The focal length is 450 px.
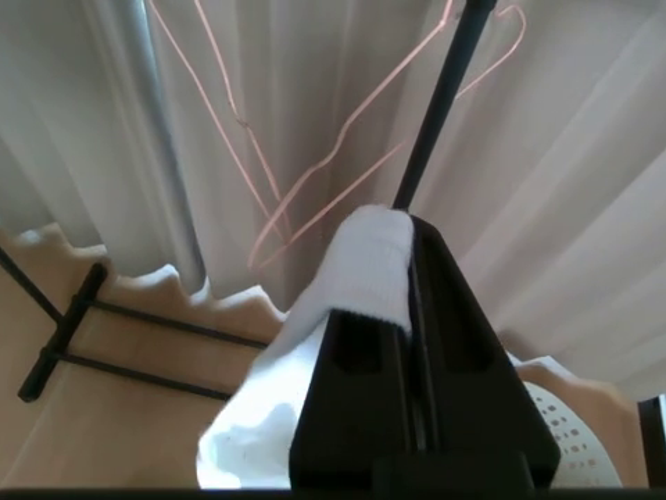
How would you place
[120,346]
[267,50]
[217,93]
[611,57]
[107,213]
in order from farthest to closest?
[120,346]
[107,213]
[217,93]
[267,50]
[611,57]

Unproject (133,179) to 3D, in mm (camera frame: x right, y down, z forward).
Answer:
(-454, -161, 1063)

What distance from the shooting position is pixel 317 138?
81.5 centimetres

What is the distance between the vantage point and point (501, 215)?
2.659ft

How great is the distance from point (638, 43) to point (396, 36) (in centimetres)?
29.7

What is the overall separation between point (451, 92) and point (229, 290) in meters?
1.068

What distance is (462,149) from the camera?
770mm

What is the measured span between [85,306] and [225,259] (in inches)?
18.67

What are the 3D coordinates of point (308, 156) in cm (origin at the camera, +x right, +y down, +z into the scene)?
(-4.3, -17.4, 84.5)

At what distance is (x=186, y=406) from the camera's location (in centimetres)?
123.4

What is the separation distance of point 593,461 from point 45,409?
134.9 centimetres

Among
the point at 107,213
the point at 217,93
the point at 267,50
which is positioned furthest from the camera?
the point at 107,213

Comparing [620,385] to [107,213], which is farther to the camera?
[620,385]

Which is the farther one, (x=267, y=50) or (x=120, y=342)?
(x=120, y=342)

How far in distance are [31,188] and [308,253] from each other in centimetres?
77.8

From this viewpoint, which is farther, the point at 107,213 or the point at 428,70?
the point at 107,213

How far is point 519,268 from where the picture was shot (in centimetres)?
97.2

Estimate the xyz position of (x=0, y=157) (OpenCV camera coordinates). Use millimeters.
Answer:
(-806, -225, 1139)

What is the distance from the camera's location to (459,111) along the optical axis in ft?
2.357

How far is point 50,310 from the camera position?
1.191 metres

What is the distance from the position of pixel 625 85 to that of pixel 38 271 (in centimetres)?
153.2

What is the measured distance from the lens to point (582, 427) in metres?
0.997

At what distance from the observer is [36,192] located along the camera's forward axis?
4.177 ft
